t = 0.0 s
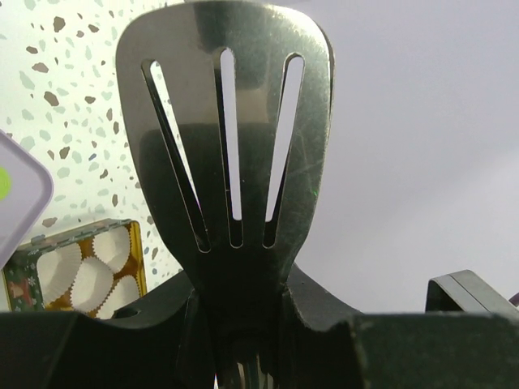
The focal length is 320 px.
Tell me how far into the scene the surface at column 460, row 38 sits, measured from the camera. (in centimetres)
63.0 centimeters
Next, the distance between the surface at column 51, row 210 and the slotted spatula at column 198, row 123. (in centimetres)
43.3 centimeters
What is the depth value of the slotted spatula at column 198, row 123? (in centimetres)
7.3 centimeters
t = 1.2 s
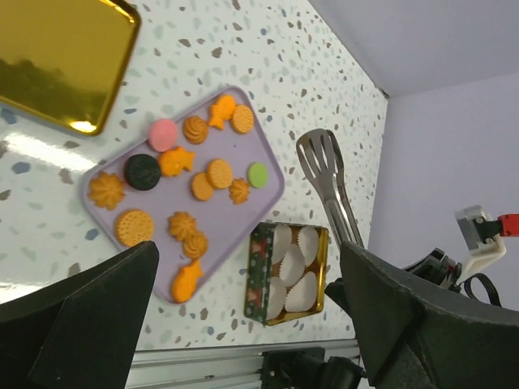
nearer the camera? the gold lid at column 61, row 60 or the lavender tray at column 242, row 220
the gold lid
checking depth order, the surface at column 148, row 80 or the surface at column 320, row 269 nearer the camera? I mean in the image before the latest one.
the surface at column 148, row 80
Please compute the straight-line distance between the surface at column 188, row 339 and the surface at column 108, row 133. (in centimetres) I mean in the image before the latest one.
50.7 centimeters
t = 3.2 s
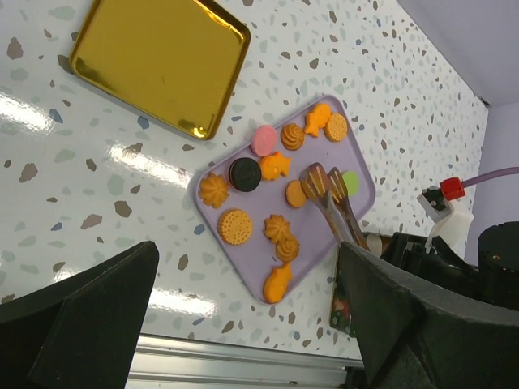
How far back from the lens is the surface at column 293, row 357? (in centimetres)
48.7 centimeters
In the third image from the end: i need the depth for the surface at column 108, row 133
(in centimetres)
50.0 centimeters
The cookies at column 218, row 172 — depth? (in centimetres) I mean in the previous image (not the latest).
48.0 centimeters
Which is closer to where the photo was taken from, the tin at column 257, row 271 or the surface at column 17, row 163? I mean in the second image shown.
the surface at column 17, row 163
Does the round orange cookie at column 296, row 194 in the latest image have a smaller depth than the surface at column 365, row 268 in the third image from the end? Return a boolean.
true
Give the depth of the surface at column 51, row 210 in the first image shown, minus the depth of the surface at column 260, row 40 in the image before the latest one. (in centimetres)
-15.3 centimeters
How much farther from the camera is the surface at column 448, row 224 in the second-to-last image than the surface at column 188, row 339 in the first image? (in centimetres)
72.8 centimeters
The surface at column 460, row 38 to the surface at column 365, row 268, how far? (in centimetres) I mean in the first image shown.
51.4 centimeters
